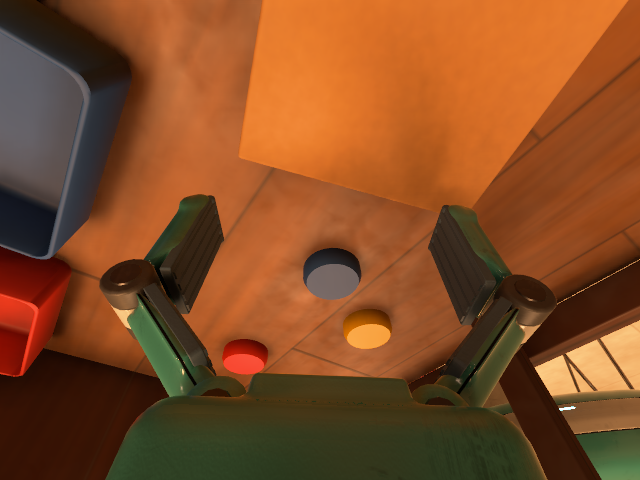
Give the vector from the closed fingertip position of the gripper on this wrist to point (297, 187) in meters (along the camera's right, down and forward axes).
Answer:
(-0.019, -0.029, 0.077)

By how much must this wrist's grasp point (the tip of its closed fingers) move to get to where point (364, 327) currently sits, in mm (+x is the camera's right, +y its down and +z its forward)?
(40, 94, 159)

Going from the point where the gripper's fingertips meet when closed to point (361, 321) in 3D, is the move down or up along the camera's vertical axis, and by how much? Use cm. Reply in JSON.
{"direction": "down", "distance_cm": 8.8}

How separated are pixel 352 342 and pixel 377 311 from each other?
43mm

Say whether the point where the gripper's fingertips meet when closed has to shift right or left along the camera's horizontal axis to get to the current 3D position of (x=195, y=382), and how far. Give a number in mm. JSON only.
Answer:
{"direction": "left", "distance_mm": 34}

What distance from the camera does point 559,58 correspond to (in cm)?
11.3

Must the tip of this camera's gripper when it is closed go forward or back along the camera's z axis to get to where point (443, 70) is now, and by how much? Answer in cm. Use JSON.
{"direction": "back", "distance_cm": 2.1}

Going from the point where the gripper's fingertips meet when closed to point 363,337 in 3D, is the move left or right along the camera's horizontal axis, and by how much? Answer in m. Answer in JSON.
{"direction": "right", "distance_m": 0.041}

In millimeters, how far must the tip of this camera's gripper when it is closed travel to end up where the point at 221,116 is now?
101

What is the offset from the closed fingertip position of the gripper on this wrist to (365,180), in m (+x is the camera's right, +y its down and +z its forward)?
(0.018, -0.020, 0.008)

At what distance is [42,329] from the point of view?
258mm

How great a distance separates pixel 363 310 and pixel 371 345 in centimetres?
4.4

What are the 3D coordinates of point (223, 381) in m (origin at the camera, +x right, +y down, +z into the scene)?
(-0.022, 0.032, 0.068)

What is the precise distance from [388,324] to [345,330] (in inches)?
1.70

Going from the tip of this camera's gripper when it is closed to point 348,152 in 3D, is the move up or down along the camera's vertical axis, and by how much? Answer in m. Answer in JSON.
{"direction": "up", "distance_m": 0.031}

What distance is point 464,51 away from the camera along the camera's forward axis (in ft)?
0.365

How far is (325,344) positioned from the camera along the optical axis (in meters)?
0.341

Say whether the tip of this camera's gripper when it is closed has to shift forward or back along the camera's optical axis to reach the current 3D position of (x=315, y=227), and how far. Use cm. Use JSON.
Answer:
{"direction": "forward", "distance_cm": 9.9}

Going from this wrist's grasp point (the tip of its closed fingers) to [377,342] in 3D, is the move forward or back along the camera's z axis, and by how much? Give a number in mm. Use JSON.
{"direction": "forward", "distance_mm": 176}

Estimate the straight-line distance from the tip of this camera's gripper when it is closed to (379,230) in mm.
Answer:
112
